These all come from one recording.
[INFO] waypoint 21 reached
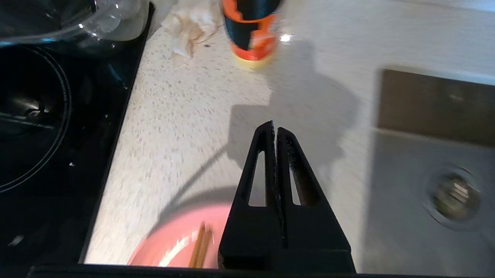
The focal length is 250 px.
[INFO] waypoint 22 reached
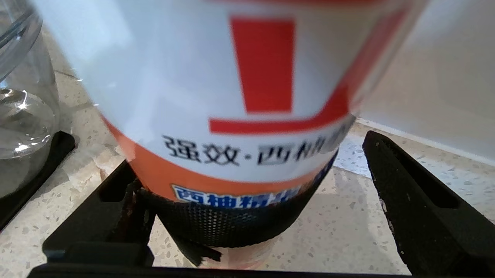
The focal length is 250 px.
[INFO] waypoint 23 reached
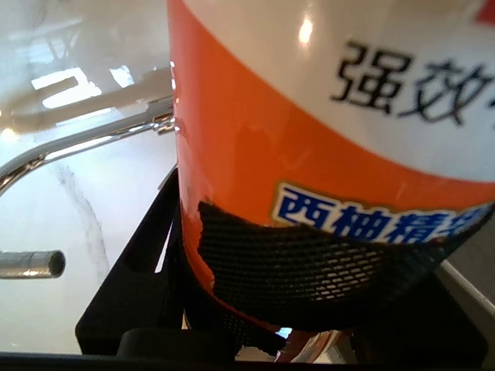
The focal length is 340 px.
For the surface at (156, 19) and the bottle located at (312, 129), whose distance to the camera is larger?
The surface at (156, 19), by depth.
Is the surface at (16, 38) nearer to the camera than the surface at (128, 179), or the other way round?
I'd say the surface at (16, 38).
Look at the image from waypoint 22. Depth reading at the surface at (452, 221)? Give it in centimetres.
7.4cm.
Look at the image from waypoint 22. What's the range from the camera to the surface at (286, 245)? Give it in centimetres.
Its depth is about 17.8cm.
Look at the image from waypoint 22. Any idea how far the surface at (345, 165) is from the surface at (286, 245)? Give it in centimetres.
I get 8.6cm.
